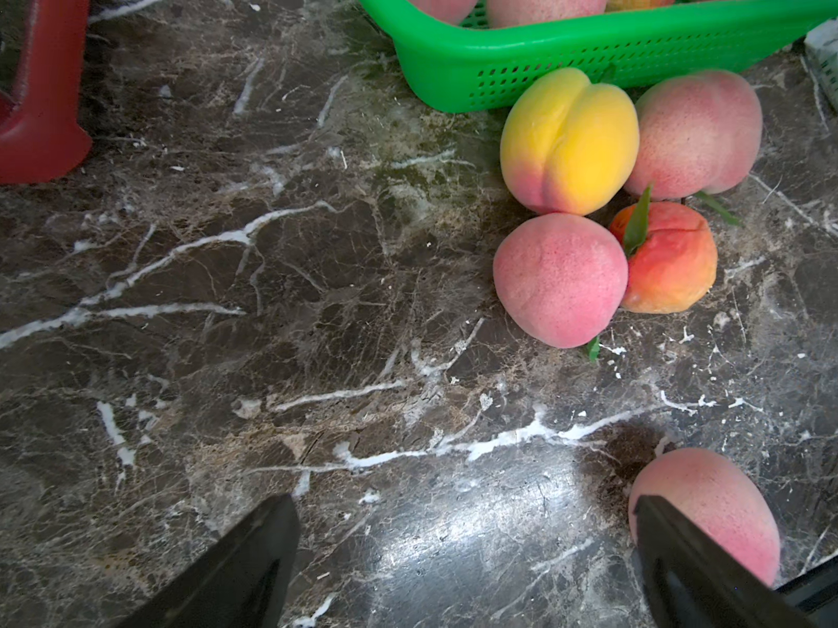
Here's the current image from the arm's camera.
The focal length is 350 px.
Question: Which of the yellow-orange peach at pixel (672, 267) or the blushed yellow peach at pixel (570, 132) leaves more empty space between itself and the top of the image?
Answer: the yellow-orange peach

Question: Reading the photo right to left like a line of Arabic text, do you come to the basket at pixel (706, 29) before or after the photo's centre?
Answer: before

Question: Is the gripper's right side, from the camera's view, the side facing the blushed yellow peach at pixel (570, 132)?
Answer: yes

